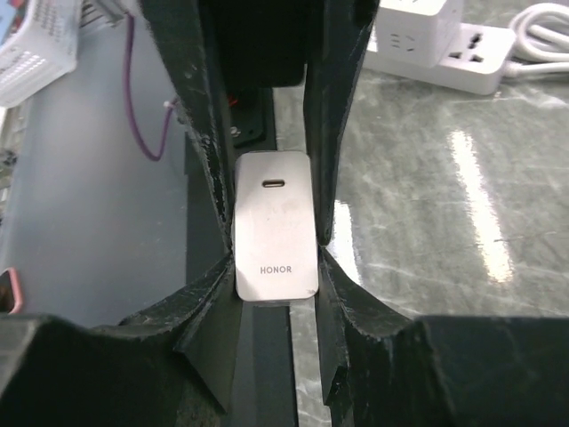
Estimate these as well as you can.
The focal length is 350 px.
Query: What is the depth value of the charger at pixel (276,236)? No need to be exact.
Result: 122 millimetres
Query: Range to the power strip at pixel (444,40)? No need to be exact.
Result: 308 millimetres
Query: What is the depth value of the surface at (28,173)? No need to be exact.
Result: 600 millimetres
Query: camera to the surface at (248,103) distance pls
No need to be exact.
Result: 432 millimetres
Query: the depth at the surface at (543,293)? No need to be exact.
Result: 261 millimetres
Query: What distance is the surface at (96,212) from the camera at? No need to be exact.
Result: 494 millimetres
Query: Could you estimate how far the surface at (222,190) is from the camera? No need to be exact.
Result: 121 millimetres
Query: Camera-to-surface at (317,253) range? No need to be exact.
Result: 132 millimetres
